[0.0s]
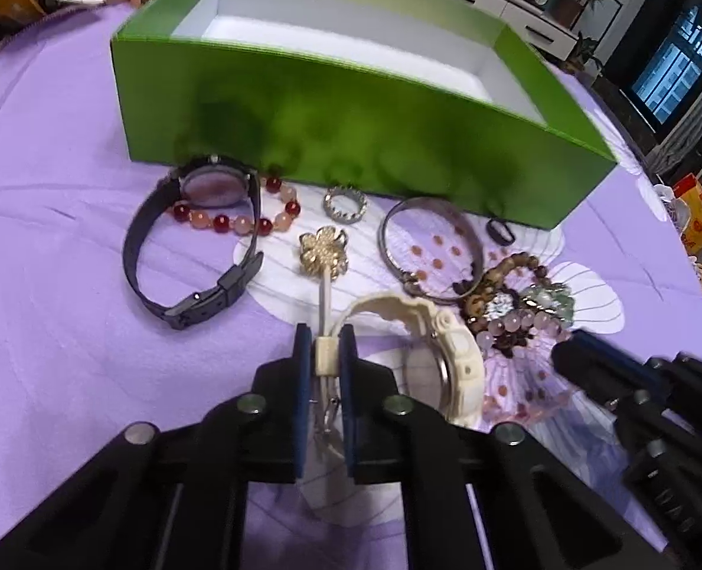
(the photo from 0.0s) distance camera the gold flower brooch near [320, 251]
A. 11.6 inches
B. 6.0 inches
B
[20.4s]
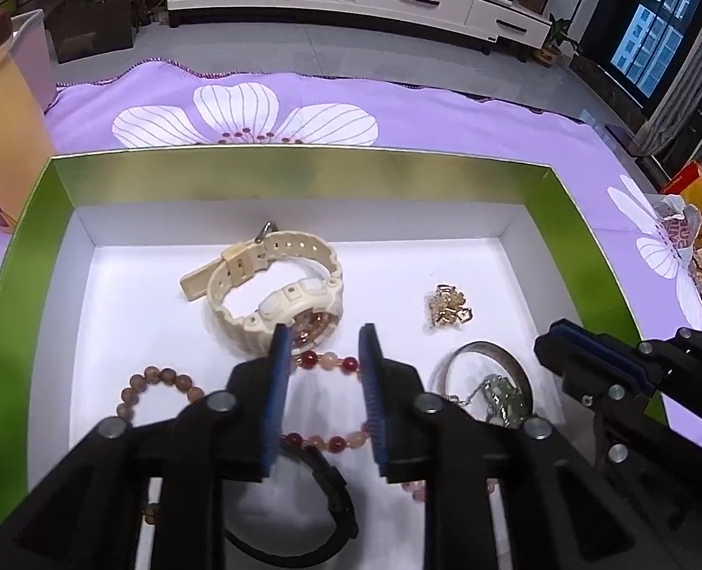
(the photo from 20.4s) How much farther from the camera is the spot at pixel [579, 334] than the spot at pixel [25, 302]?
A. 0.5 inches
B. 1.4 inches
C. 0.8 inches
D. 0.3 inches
B
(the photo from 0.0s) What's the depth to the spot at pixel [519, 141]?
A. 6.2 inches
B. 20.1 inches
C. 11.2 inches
A
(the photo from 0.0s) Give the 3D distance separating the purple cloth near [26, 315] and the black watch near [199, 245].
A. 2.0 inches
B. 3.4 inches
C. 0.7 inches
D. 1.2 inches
B
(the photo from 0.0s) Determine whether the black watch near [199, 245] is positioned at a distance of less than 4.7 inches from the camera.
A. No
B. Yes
A
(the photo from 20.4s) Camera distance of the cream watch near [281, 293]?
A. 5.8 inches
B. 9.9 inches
A
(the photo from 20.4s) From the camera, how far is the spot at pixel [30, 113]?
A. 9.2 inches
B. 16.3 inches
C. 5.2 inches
C
